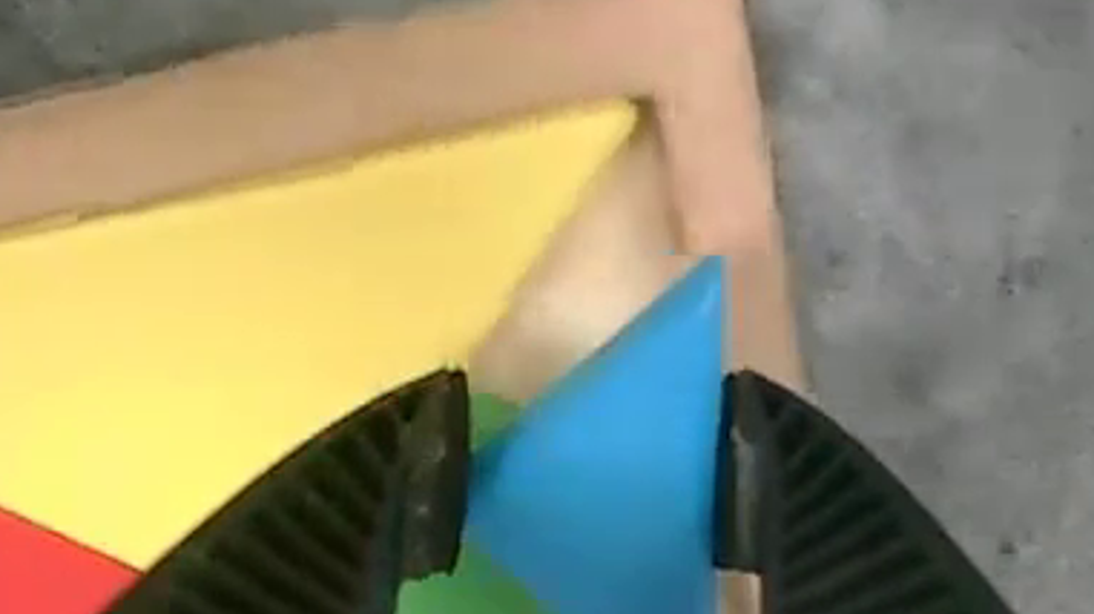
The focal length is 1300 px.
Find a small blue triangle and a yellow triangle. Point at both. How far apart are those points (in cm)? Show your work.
Small blue triangle: at (592, 497), depth ≈ 12.1 cm
Yellow triangle: at (101, 374), depth ≈ 13.8 cm
Difference in the image plane ≈ 5.2 cm
Depth difference = 13.8 - 12.1 = 1.7 cm
Straight-line distance = √(difference in the image plane² + depth difference²) = √(5.2² + 1.7²) = 5.5 cm
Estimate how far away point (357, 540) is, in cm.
10.2
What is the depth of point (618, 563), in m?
0.12
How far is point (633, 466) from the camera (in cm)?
12.0
